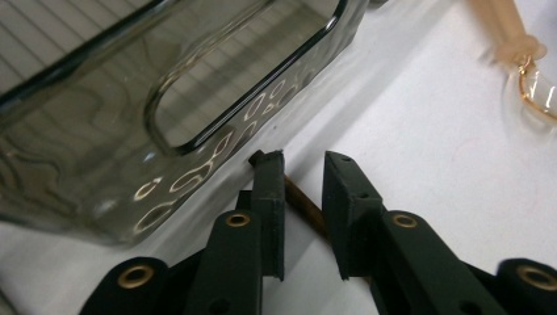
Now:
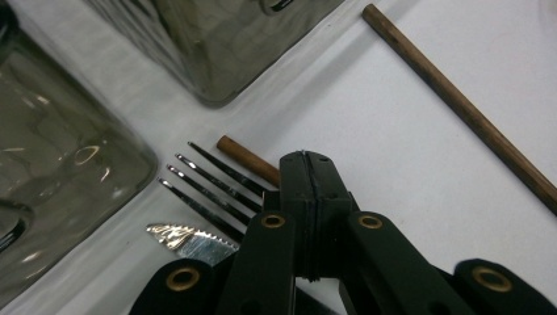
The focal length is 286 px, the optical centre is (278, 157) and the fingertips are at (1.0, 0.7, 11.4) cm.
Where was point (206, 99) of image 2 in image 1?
[109, 243]
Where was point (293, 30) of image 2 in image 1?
[227, 147]
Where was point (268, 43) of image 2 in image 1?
[189, 170]
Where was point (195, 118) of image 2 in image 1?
[96, 263]
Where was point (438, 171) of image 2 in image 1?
out of view
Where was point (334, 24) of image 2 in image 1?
[281, 125]
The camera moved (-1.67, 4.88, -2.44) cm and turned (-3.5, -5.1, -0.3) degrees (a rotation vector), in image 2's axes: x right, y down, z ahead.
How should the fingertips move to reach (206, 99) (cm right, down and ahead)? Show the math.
Match in image 1: (109, 243)
Lens distortion: small
Corrected for the turn = (109, 243) rotated by (3.5, 5.1, 0.3) degrees = (144, 220)
Disparity in y = 220 − 99 = 121 px
Pixels from centre = 220 − 157 = 63 px
Depth = (focal length × move down − pixels from centre × move ahead) / disparity = (286 × 4.88 − 63 × (-2.44)) / 121 = (1395.68 − (-153.72)) / 121 = 1549.4 / 121 = 12.8 cm
Right of the camera = (x − centre x) × depth / focal length = (206 − 278) × 12.8 / 286 = -3.2 cm
Down from the camera = (y − centre y) × depth / focal length = (99 − 157) × 12.8 / 286 = -2.6 cm
From the fingertips = (right, down, depth) − fingertips = (-3.2, -2.6, 12.8) − (1.0, 0.7, 11.4) = (-4.2, -3.3, 1.4) cm
Between the fingers? no
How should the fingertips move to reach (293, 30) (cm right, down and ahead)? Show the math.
Match in image 1: (227, 147)
Lens distortion: small
Corrected for the turn = (227, 147) rotated by (3.5, 5.1, 0.3) degrees = (253, 129)
Disparity in y = 129 − 30 = 99 px
Pixels from centre = 129 − 157 = -28 px
Depth = (focal length × move down − pixels from centre × move ahead) / disparity = (286 × 4.88 − (-28) × (-2.44)) / 99 = (1395.68 − 68.32) / 99 = 1327.36 / 99 = 13.4 cm
Right of the camera = (x − centre x) × depth / focal length = (293 − 278) × 13.4 / 286 = 0.7 cm
Down from the camera = (y − centre y) × depth / focal length = (30 − 157) × 13.4 / 286 = -6.0 cm
From the fingertips = (right, down, depth) − fingertips = (0.7, -6.0, 13.4) − (1.0, 0.7, 11.4) = (-0.3, -6.7, 2.0) cm
Between the fingers? no
